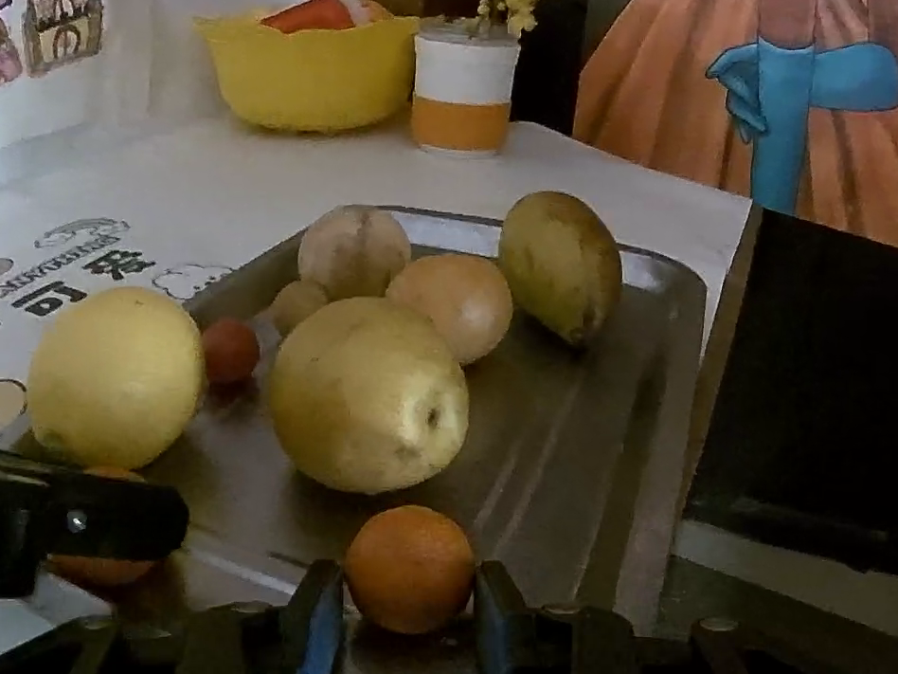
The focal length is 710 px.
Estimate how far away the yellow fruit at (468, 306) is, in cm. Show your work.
True size: about 4.2 cm
Edge pixels: (419, 261), (503, 337)
Size in pixels = sqrt((503 - 419)^2 + (337 - 261)^2) = 113 px
Distance = focal length * true size / size in pixels = 710 * 4.2 / 113 = 26.4 cm
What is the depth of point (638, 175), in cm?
53.8
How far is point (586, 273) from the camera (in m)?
0.274
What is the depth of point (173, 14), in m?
0.538
